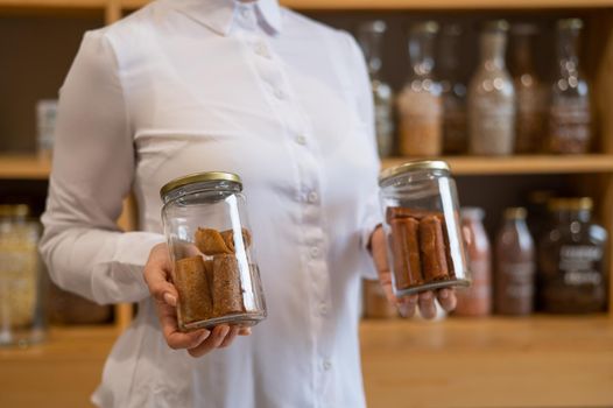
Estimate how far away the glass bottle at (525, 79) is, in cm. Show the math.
Edges: (525, 23), (531, 152)
Actual size: about 28.2 cm
Apparent size = sqrt((531 - 525)^2 + (152 - 23)^2) = 129 px
Focal length: about 820 px
Distance from the camera = focal length * actual size / apparent size = 820 * 28.2 / 129 = 179.3 cm
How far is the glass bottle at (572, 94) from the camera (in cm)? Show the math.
Edges: (569, 18), (569, 153)
Actual size: about 28.7 cm
Apparent size = 153 - 18 = 135 px
Distance from the camera = focal length * actual size / apparent size = 820 * 28.7 / 135 = 174.3 cm
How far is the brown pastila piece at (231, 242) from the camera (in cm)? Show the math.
Edges: (224, 242), (250, 234)
Actual size: about 2.6 cm
Apparent size = sqrt((250 - 224)^2 + (242 - 234)^2) = 27 px
Distance from the camera = focal length * actual size / apparent size = 820 * 2.6 / 27 = 79.0 cm
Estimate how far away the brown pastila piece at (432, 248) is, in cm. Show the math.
Edges: (429, 214), (436, 280)
Actual size: about 7.0 cm
Apparent size = sqrt((436 - 429)^2 + (280 - 214)^2) = 66 px
Distance from the camera = focal length * actual size / apparent size = 820 * 7.0 / 66 = 87.0 cm
